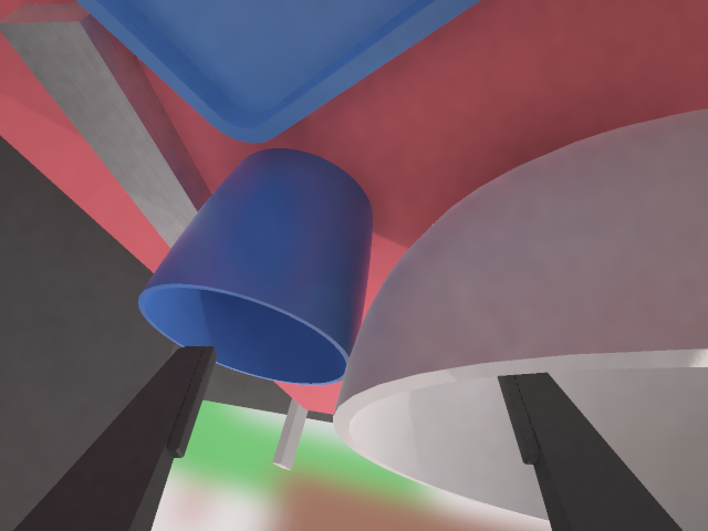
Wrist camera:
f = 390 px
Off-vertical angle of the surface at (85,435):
0°
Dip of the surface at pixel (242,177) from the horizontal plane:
83°
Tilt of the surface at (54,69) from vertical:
90°
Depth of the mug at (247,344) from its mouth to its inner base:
6 cm
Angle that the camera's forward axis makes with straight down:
57°
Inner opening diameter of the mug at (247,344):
7 cm
